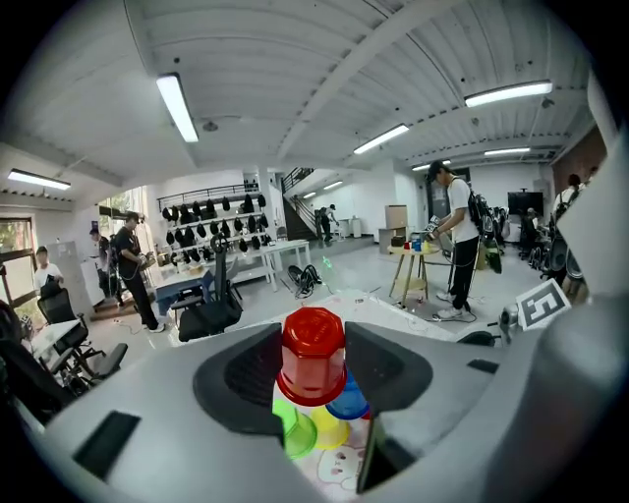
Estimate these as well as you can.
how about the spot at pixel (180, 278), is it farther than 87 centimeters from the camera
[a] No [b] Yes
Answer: [b]
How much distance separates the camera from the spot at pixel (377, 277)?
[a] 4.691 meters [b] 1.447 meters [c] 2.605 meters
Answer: [c]
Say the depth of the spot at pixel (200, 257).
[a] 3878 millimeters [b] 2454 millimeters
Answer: [b]
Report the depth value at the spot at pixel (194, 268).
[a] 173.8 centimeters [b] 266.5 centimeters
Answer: [a]
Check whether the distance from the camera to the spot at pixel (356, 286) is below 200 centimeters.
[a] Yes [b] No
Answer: [b]
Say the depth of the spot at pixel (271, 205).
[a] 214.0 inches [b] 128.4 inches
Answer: [b]
